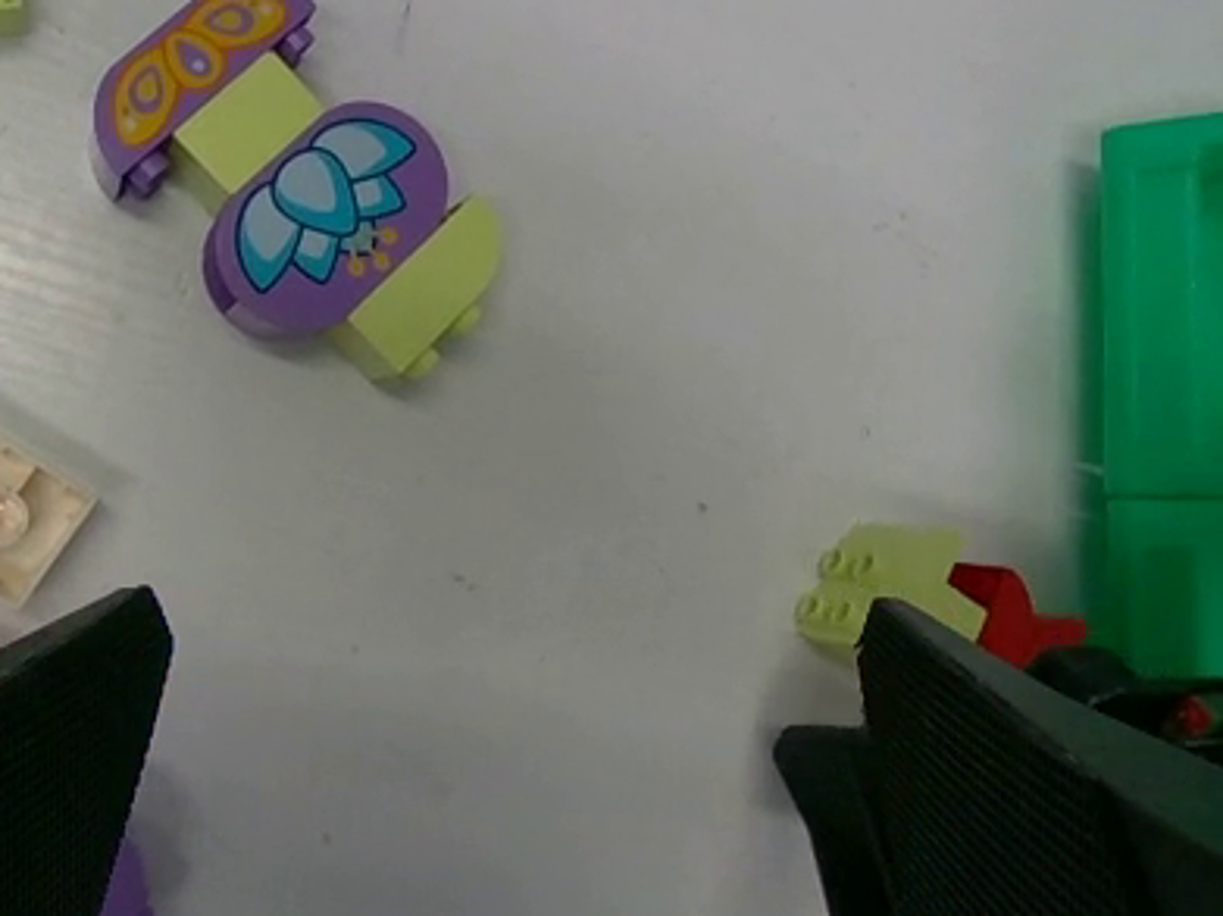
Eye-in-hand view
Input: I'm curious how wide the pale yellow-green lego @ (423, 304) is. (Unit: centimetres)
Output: 2.4 cm
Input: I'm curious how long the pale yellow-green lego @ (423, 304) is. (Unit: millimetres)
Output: 49 mm
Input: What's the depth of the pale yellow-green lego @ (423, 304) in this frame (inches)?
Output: 11.9 in
